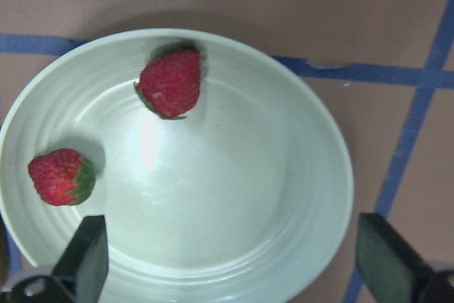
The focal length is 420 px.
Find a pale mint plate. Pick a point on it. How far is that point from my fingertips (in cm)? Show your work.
Where the fingertips would meet: pixel (230, 223), depth ~ 15.9 cm
Pale mint plate: pixel (247, 229), depth ~ 25.8 cm
Ahead = object depth - fingertip depth = 25.8 - 15.9 = 9.9 cm
Right of the fingertips ~ 1.8 cm
Down from the fingertips ~ 2.8 cm
Total distance = sqrt(ahead**2 + right**2 + down**2) = sqrt(9.9**2 + 1.8**2 + 2.8**2) = 10.4 cm
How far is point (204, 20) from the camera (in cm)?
20.9
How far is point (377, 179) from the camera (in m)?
0.243
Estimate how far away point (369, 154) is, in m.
0.236
